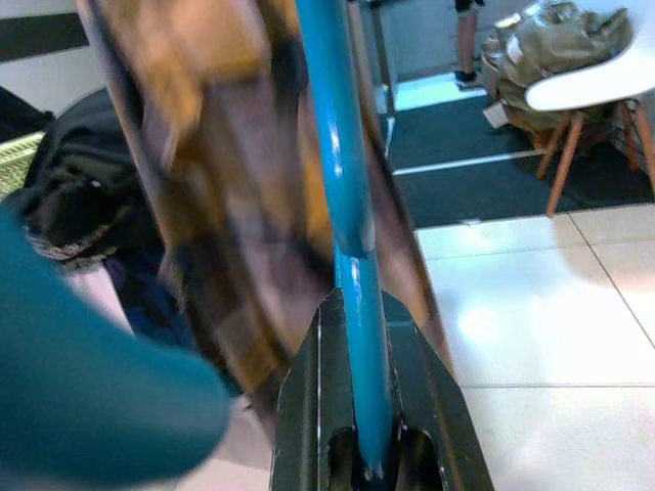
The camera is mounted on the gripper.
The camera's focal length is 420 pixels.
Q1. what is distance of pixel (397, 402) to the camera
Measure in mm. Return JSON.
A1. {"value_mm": 67}

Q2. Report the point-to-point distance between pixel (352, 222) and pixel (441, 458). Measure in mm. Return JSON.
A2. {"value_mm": 37}

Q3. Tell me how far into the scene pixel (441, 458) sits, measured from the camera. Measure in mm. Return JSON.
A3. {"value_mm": 61}

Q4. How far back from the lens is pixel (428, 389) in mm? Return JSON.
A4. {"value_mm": 70}

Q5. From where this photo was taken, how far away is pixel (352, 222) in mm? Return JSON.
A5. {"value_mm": 62}

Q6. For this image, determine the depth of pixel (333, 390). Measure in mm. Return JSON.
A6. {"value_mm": 70}

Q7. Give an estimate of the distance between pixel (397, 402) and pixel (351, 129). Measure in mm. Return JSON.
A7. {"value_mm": 43}

